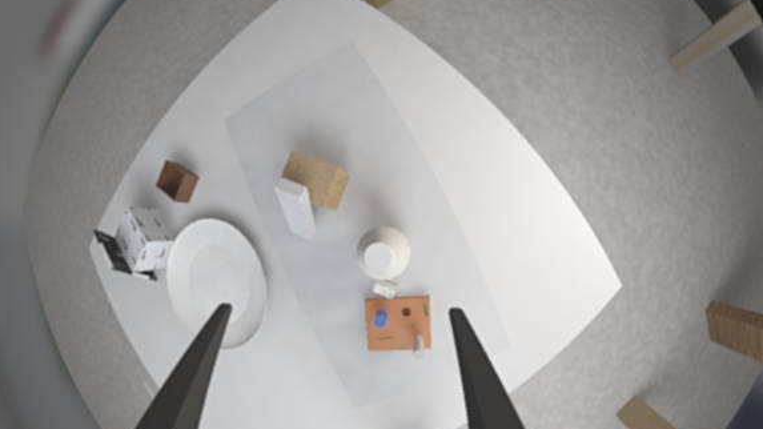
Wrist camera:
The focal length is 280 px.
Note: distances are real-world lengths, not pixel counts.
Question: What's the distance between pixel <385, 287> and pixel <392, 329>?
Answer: 11.3 centimeters

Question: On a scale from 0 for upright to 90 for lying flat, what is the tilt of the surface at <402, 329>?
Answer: 90 deg

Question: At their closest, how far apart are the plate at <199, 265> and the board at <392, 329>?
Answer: 17.8 centimeters

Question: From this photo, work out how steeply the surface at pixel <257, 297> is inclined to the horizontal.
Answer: 23 deg

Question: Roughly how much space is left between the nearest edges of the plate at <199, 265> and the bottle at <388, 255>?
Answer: 19.3 centimeters

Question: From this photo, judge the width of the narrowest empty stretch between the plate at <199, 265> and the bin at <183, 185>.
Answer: 5.5 centimeters

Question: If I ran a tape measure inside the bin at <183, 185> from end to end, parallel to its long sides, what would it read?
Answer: 7.9 centimeters

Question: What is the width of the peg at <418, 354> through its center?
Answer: 1.7 centimeters

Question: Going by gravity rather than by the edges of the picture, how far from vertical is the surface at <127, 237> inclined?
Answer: 90 deg

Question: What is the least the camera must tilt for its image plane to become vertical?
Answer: 83 deg

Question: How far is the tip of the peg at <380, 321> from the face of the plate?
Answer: 3.4 centimeters

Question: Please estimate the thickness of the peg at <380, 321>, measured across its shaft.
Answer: 2.1 centimeters

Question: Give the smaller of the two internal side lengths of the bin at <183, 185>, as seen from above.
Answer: 5.9 centimeters

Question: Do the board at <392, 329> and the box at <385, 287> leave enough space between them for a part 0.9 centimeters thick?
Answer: yes

